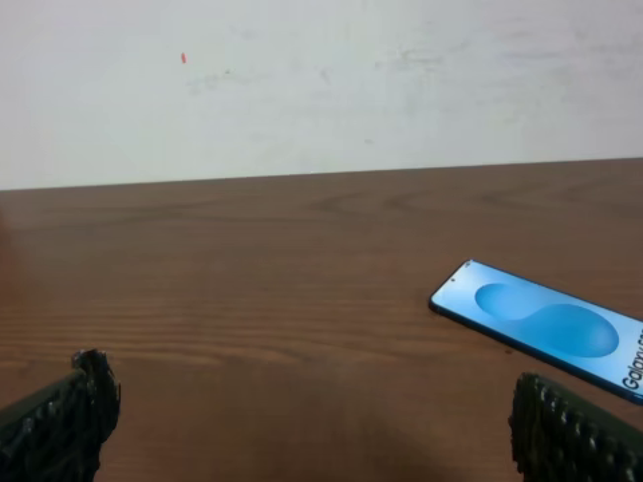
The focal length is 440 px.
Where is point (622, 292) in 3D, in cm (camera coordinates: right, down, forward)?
(24.9, 4.3, 36.2)

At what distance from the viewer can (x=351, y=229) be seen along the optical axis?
0.476 m

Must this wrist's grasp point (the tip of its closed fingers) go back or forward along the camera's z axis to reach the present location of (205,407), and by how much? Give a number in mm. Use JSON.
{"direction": "forward", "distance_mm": 193}

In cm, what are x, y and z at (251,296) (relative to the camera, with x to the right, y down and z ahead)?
(-6.3, 4.9, 38.7)

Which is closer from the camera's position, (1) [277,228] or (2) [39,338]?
(2) [39,338]

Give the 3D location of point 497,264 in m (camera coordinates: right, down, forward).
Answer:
(0.163, 0.022, 0.406)

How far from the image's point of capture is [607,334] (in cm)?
31.6

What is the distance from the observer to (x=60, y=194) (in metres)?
0.613

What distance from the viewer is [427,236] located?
0.455 m

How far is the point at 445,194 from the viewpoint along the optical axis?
534 millimetres

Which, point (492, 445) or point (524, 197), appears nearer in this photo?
point (492, 445)

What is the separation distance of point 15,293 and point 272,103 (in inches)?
14.27

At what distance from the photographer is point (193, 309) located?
1.238 ft

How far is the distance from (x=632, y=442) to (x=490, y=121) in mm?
564

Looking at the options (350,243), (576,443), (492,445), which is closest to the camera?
(576,443)

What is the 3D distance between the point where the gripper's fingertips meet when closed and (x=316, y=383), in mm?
215

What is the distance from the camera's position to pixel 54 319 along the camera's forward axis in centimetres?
37.6

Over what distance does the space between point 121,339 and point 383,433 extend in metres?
0.220

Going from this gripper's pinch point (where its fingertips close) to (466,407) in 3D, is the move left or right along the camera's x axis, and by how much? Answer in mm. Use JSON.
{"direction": "right", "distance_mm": 95}

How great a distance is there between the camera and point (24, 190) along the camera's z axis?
638 millimetres

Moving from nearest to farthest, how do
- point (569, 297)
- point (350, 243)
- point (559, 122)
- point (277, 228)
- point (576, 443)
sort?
point (576, 443) → point (569, 297) → point (350, 243) → point (277, 228) → point (559, 122)

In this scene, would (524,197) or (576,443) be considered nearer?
(576,443)

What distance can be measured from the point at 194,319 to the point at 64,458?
291 mm

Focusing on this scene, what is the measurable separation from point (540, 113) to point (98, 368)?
1.984ft

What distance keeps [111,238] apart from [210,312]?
0.651ft

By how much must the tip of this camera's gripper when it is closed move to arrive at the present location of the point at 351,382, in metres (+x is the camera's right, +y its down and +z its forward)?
(0.023, 0.063, 0.205)

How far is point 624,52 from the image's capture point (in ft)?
1.714
